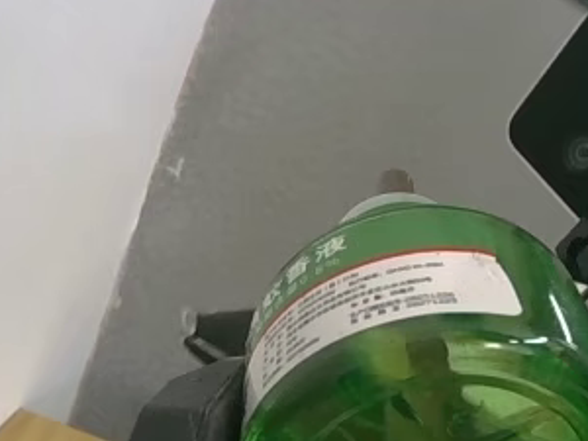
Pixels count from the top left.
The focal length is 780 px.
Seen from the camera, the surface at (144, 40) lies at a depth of 49.6 cm.
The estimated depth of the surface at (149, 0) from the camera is 47.6 cm.
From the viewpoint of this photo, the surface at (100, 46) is 42.0 cm away.
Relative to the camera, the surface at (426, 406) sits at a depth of 7.4 cm.
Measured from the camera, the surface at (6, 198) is 36.8 cm away.
